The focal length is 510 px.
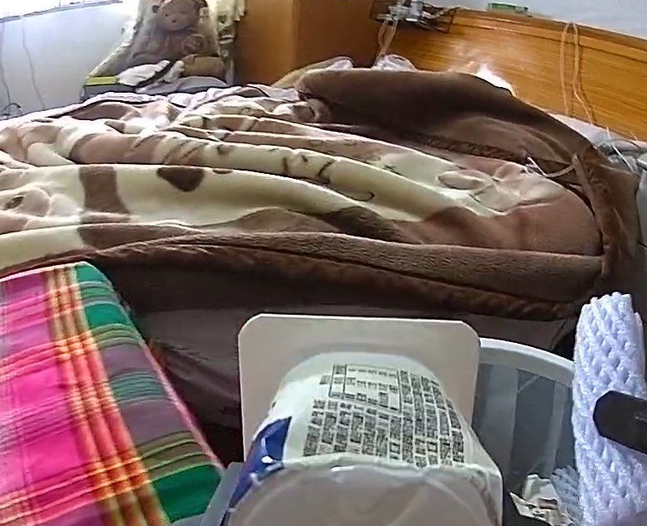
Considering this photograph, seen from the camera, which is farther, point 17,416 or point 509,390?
point 509,390

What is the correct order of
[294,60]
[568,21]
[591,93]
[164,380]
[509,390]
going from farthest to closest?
1. [294,60]
2. [568,21]
3. [591,93]
4. [509,390]
5. [164,380]

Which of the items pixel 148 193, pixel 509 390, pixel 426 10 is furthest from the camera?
pixel 426 10

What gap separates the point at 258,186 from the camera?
0.701m

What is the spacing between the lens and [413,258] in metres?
0.610

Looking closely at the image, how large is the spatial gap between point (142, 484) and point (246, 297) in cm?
31.5

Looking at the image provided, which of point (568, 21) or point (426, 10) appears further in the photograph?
point (426, 10)

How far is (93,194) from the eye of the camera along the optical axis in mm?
738

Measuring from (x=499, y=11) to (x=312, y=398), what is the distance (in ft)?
5.843

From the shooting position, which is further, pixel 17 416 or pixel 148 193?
pixel 148 193

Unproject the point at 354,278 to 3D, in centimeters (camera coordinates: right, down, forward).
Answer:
(3.4, 1.7, 56.8)

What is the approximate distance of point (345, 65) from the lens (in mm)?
1839

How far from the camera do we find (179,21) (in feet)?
7.411

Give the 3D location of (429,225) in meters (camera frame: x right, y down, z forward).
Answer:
(0.153, -0.056, 0.736)

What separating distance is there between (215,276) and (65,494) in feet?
1.040

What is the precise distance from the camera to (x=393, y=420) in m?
0.086

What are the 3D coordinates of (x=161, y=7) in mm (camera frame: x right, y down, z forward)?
(-793, -1273, 2202)

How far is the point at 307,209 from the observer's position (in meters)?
0.687

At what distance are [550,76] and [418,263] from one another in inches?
43.02

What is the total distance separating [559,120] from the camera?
111.7cm

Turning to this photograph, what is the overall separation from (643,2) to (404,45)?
99.8 centimetres

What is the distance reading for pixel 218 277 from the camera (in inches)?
20.27

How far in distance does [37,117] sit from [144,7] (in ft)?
3.736
